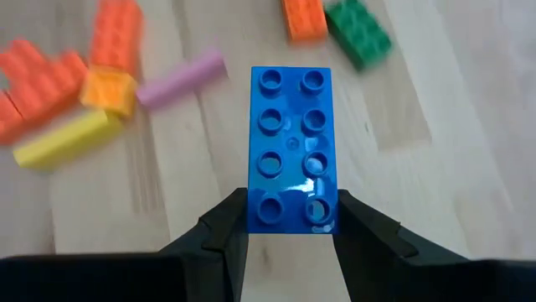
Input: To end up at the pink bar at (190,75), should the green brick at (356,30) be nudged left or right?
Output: left
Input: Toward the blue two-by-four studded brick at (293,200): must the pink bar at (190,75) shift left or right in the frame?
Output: right
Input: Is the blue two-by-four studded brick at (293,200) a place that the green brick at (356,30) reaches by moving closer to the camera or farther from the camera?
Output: closer
